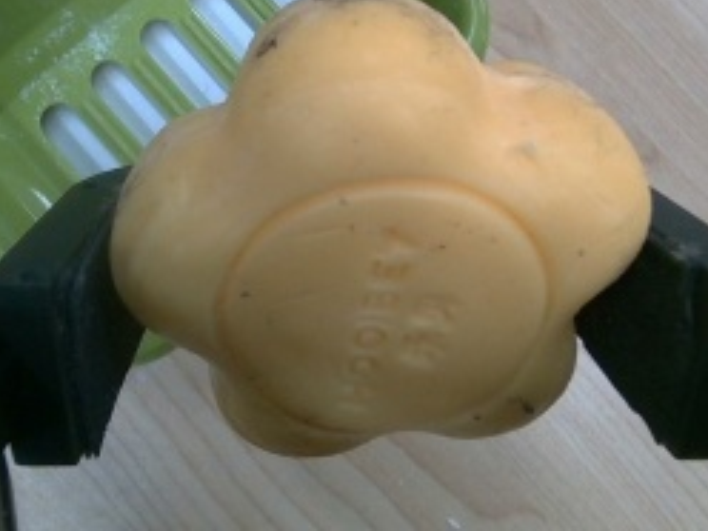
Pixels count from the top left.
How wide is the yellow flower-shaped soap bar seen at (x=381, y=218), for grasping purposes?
Just about 5.8 centimetres.
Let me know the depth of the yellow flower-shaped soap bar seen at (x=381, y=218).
The depth is 6.3 centimetres.
